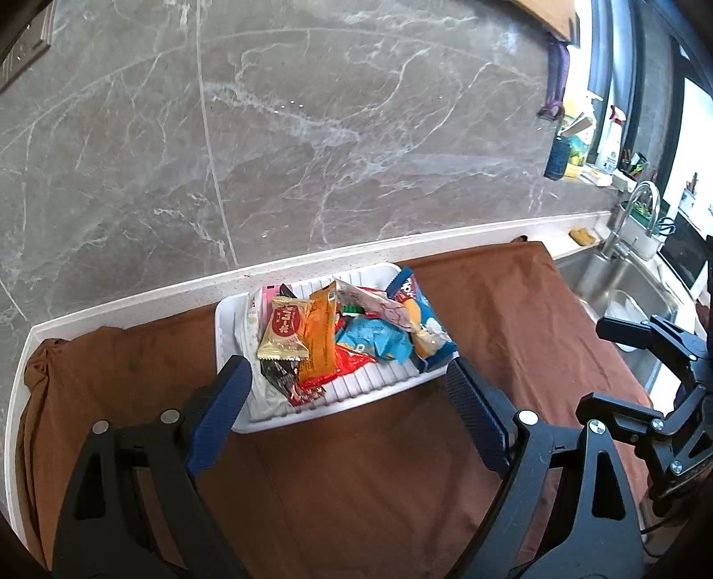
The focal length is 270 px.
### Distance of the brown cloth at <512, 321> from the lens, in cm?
Approximately 37.5 centimetres.

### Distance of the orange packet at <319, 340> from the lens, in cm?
Approximately 27.6 centimetres.

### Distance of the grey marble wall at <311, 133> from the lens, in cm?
Approximately 27.7 centimetres.

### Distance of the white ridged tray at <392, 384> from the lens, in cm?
Approximately 29.9 centimetres.

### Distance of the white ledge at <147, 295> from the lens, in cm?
Approximately 32.1 centimetres.

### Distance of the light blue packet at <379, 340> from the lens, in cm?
Approximately 31.0 centimetres.

